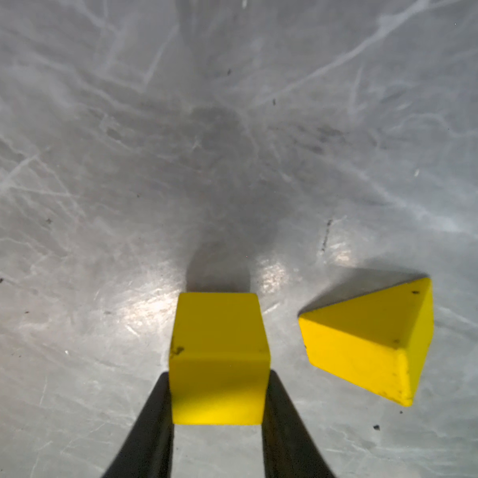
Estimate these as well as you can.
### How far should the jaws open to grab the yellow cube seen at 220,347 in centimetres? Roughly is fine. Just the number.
3

